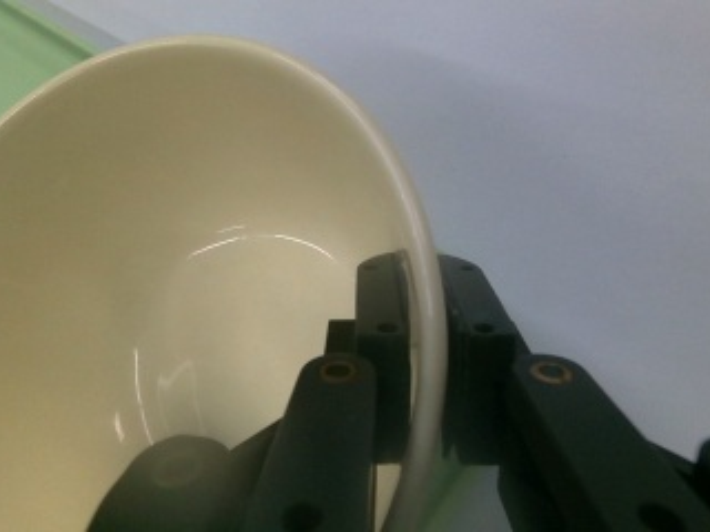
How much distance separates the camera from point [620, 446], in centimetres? roughly 5.4 centimetres
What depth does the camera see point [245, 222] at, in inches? roughly 5.9 inches
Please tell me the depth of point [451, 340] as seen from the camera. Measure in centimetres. roughly 7.8 centimetres
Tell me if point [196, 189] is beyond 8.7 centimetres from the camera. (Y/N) Y
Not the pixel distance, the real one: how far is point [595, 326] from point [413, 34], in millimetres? roughly 105 millimetres
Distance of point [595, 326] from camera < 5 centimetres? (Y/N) N
